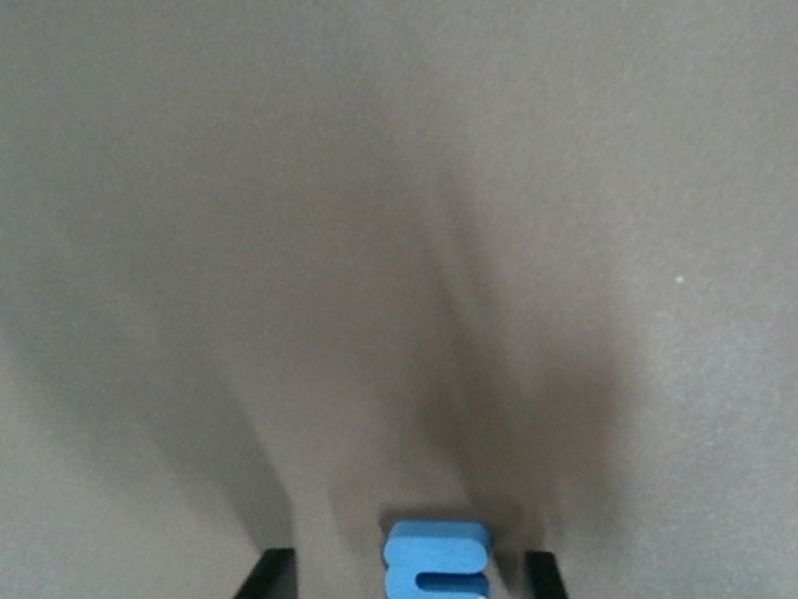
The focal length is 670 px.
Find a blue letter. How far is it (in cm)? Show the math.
Position in the image: (439, 594)
Edges: (388, 597), (490, 595)
Size in pixels = sqrt((490 - 388)^2 + (597 - 595)^2) = 102 px
True size: about 2.4 cm
Distance from the camera = focal length * true size / size in pixels = 670 * 2.4 / 102 = 15.8 cm
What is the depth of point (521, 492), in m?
0.154
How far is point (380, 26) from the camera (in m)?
0.130
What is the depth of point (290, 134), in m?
0.137
